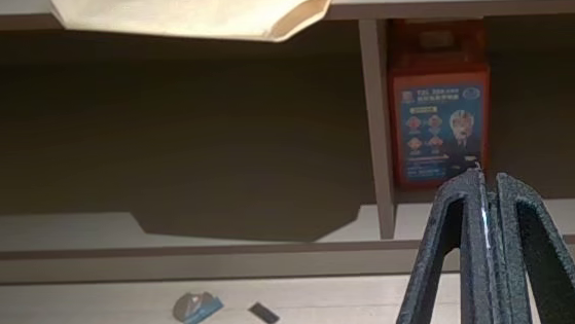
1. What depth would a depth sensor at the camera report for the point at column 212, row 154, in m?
Roughly 1.122 m.
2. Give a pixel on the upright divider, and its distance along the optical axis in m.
column 376, row 124, 0.804 m
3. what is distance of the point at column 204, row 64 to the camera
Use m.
Roughly 1.334 m.
